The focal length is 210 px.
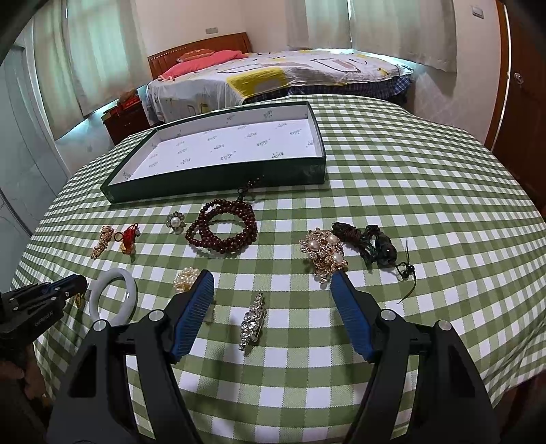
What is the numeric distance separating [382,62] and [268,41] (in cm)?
162.8

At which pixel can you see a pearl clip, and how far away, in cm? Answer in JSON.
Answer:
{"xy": [186, 278], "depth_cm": 14.9}

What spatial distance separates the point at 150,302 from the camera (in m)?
0.153

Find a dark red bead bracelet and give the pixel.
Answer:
(222,230)

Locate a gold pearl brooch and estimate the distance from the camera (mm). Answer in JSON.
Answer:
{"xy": [322, 252], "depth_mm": 153}

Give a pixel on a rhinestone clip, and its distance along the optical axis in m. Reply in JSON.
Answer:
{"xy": [252, 321], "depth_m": 0.131}

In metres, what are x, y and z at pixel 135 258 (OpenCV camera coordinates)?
(-0.147, 0.041, 0.189)

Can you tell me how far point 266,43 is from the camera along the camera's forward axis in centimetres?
192.8

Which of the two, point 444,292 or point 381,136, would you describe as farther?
point 381,136

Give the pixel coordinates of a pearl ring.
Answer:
(175, 221)

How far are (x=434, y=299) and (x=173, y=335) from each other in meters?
0.176

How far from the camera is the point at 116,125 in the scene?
1530 mm

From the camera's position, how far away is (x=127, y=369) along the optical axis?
10.7 centimetres

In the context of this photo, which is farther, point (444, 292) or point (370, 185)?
point (370, 185)

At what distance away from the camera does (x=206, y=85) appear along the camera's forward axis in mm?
629

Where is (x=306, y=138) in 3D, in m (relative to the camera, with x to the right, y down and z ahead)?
(0.051, -0.125, 0.303)

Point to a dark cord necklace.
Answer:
(371,244)

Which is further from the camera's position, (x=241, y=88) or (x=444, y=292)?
(x=241, y=88)

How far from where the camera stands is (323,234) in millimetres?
168

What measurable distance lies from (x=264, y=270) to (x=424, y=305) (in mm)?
133

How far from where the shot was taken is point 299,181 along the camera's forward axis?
22.8 cm

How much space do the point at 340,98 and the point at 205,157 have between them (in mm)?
421

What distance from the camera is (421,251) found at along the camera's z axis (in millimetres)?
153
